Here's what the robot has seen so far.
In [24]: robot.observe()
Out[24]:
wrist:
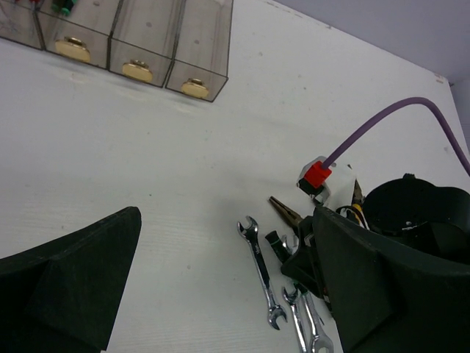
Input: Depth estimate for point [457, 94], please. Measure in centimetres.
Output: 84.5
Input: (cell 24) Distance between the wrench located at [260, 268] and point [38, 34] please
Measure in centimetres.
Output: 41.1
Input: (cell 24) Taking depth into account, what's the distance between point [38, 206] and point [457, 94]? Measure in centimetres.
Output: 106.4
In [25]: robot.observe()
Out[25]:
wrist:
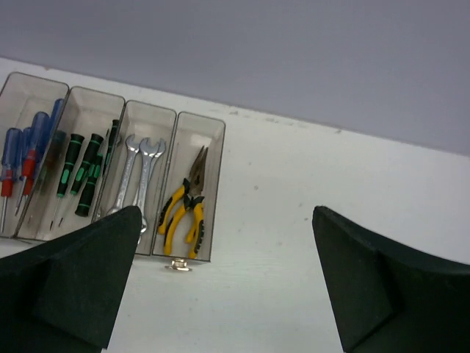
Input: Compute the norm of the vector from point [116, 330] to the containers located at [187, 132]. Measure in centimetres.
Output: 31.5
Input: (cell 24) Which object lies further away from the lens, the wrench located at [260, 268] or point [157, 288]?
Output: wrench located at [260, 268]
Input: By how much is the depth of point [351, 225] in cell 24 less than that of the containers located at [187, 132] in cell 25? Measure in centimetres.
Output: 38.1
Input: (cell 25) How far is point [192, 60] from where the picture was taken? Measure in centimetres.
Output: 44.9
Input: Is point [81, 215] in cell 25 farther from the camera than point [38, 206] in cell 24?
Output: yes
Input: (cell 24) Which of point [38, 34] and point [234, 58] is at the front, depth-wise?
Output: point [38, 34]
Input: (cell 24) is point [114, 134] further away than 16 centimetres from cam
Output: yes
